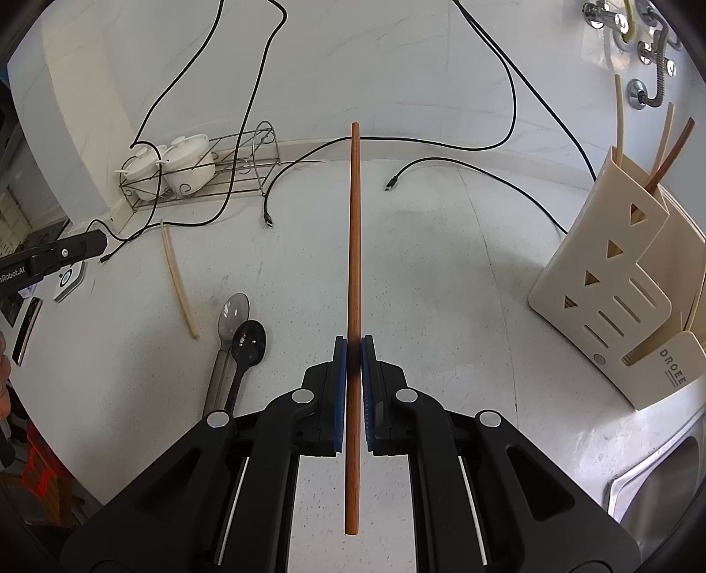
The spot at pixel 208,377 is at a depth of 21.5 cm.
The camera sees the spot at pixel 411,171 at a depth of 38.7 cm.
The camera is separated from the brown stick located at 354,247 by 14.0 cm.
